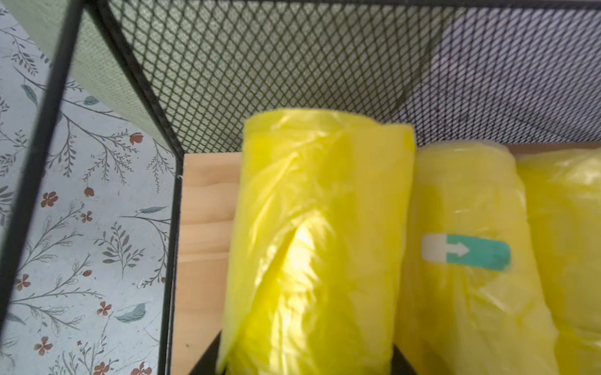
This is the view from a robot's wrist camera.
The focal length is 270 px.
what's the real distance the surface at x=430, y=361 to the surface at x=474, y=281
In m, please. About 0.030 metres.
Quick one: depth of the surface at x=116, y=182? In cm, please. 31.3 centimetres from the camera.
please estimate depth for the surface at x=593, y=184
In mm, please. I'd say 111 millimetres.
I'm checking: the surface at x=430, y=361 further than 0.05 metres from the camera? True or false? true
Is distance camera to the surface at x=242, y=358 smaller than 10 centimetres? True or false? true
